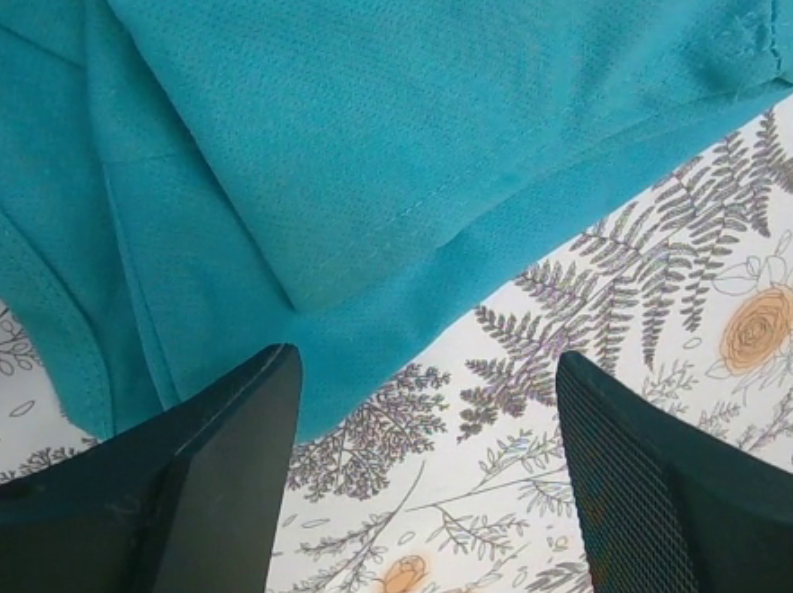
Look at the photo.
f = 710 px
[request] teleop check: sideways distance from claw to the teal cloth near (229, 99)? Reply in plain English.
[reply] Close to 37 mm to the left.
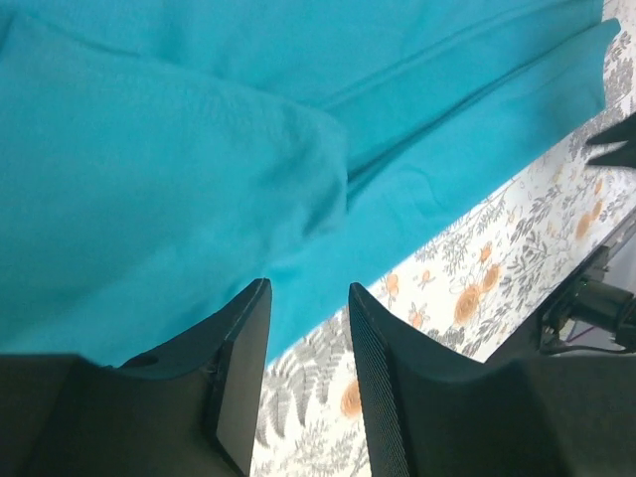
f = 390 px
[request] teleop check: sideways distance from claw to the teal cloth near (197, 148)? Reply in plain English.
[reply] Close to 50 mm to the left.
